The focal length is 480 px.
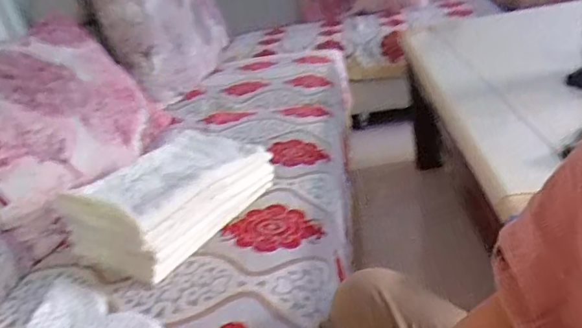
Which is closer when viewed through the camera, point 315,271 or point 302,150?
point 315,271

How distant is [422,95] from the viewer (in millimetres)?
2243

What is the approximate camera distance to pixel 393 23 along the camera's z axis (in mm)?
2254

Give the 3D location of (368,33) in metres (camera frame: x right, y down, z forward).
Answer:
(0.363, -0.613, 2.246)

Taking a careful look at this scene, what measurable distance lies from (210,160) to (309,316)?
0.348 meters

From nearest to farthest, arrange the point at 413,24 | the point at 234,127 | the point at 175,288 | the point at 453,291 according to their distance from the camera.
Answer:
the point at 175,288 → the point at 234,127 → the point at 453,291 → the point at 413,24

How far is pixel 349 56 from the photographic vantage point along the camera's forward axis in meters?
2.146

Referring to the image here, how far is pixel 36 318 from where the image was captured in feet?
2.174

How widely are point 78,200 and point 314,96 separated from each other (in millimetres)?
947

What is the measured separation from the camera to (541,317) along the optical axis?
0.316 meters

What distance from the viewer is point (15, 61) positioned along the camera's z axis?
923 millimetres

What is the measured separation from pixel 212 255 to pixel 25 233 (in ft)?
1.115

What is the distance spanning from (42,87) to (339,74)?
4.463 ft

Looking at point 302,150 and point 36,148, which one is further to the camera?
point 302,150

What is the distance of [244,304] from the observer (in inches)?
25.23

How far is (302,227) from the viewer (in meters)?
0.826

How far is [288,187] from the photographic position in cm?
95.7

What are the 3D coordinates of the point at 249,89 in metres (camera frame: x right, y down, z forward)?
(-0.143, -0.257, 1.642)

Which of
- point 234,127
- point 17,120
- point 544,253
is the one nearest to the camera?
point 544,253

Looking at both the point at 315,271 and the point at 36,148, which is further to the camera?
the point at 36,148

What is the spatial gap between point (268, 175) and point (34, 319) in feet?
1.493

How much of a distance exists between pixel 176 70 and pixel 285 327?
1108mm

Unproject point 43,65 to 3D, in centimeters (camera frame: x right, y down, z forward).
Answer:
(-49.6, -19.6, 95.8)
